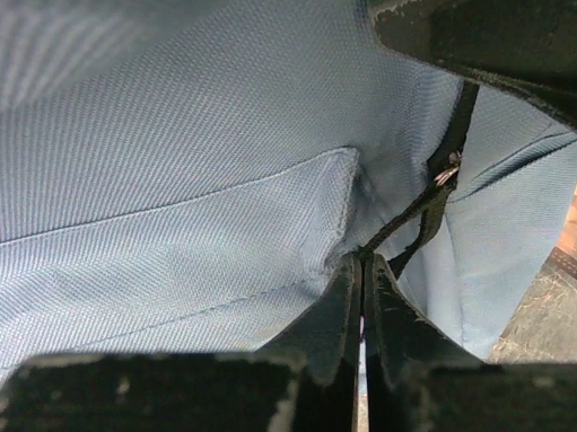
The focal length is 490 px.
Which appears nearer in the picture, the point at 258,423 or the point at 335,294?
the point at 258,423

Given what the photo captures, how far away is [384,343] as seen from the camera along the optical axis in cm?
8.2

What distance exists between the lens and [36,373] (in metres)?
0.037

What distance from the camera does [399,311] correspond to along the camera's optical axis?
3.81 inches

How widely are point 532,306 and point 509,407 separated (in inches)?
13.22

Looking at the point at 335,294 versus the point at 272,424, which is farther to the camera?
the point at 335,294

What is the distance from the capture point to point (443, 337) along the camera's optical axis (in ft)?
0.275

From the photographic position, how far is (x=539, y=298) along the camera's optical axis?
1.058 feet

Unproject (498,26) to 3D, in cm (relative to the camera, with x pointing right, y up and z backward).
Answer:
(3.0, 2.7, -6.5)

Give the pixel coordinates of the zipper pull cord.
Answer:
(410, 216)

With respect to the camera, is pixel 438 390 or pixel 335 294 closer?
pixel 438 390

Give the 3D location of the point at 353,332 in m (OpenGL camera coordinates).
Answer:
(0.012, -0.022, -0.090)

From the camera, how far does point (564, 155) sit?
0.147 metres

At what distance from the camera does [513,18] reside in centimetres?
6.2

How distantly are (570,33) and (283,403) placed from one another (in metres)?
0.059

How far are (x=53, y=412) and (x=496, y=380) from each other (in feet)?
0.095

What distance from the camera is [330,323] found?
0.093 m

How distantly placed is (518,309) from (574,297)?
0.041 m
